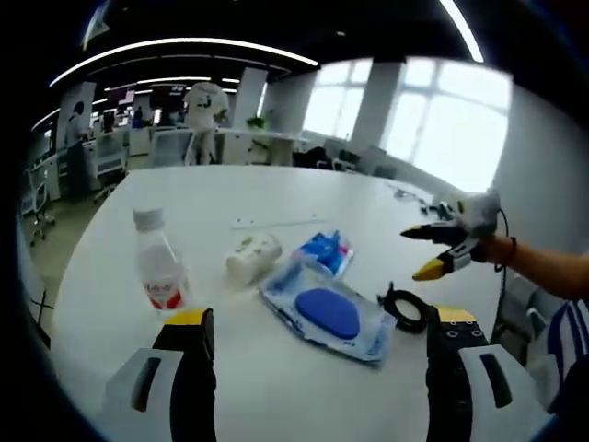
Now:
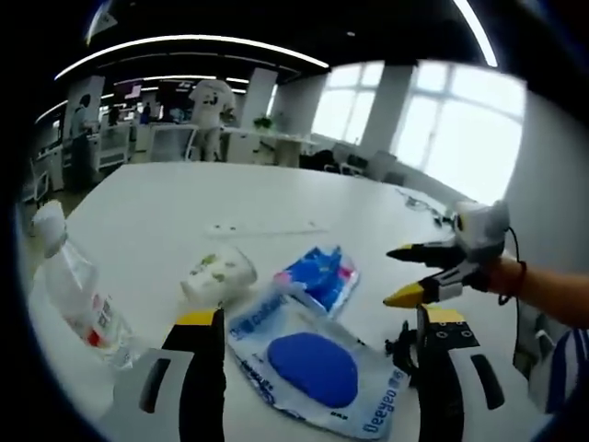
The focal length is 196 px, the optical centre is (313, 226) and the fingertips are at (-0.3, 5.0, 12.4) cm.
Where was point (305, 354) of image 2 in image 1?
[321, 302]
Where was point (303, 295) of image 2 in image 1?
[315, 263]
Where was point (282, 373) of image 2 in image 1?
[306, 316]
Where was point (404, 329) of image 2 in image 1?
[390, 288]
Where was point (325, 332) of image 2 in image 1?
[333, 288]
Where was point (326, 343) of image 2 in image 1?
[335, 295]
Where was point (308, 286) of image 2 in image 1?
[319, 257]
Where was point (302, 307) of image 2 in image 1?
[315, 272]
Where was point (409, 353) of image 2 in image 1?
[395, 304]
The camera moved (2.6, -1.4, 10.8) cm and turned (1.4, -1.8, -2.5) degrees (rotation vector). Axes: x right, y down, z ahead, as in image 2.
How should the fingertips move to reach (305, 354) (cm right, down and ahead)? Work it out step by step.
In image 1: (321, 302)
Lens distortion: too large to triangulate
Estimated depth: about 18.3 cm
Right of the camera: about -0.9 cm
Down from the camera: about 14.1 cm
From the fingertips = (right, down, depth) - fingertips = (-0.9, 14.1, 18.3) - (-0.3, 5.0, 12.4) = (-0.6, 9.1, 5.9) cm
Would closing now pinch that exact spot? no
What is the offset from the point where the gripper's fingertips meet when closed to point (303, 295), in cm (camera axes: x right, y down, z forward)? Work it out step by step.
In image 1: (315, 263)
Lens distortion: too large to triangulate
Estimated depth: about 24.7 cm
Right of the camera: about -1.3 cm
Down from the camera: about 9.0 cm
From the fingertips = (right, down, depth) - fingertips = (-1.3, 9.0, 24.7) - (-0.3, 5.0, 12.4) = (-1.0, 4.0, 12.3) cm
Would closing now pinch that exact spot? no
